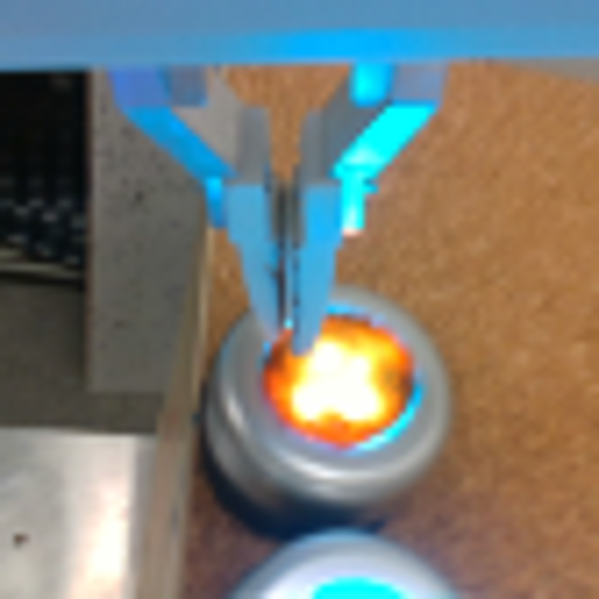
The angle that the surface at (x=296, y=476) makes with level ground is 44°.
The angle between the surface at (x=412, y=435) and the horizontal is 16°.
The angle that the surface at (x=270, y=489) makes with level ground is 72°.
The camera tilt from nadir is 37°.
